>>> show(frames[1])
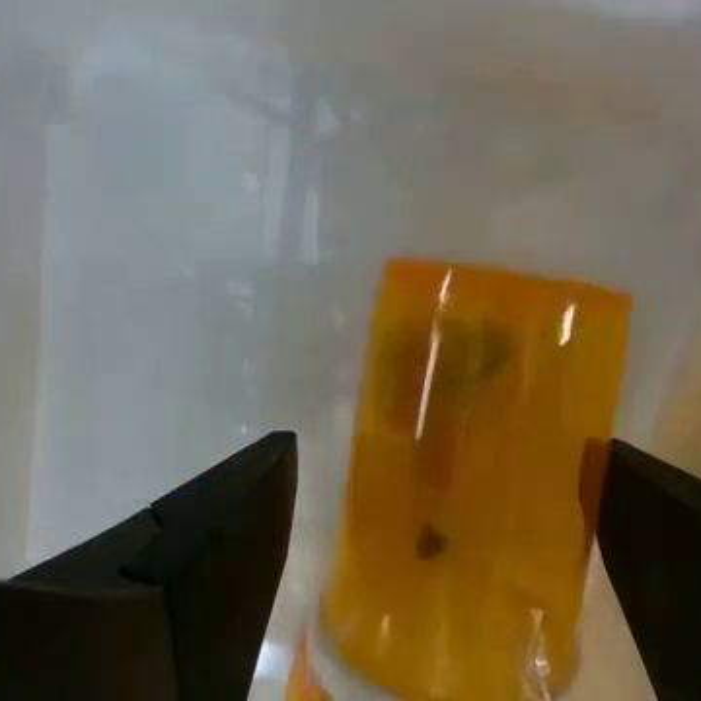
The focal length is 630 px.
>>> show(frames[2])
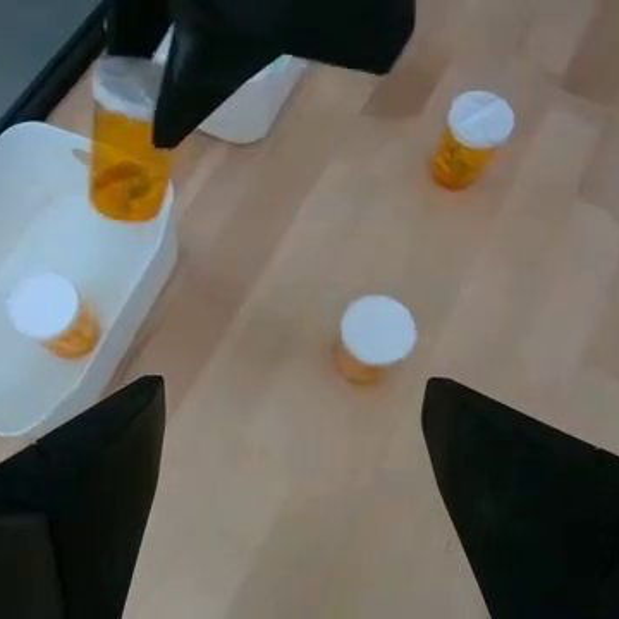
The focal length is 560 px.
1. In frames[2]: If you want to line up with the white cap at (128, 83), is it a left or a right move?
Left, I think.
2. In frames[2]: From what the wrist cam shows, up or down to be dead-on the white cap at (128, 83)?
That's a move up.
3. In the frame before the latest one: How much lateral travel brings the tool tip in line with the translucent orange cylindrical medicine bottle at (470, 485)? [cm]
Roughly 0.3cm to the right.
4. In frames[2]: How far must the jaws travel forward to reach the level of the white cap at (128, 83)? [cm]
17.7cm ahead.
